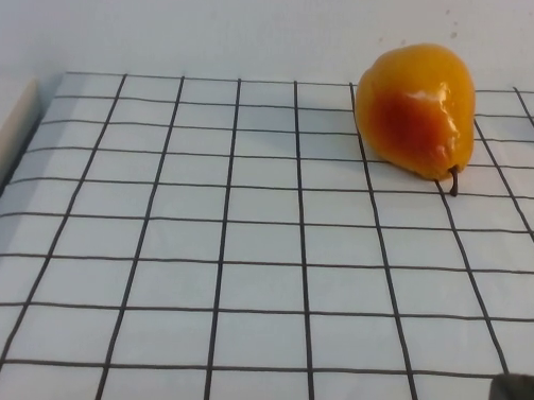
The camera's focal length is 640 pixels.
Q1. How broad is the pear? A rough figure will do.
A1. 86 millimeters

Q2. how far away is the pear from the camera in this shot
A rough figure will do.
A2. 427 millimeters

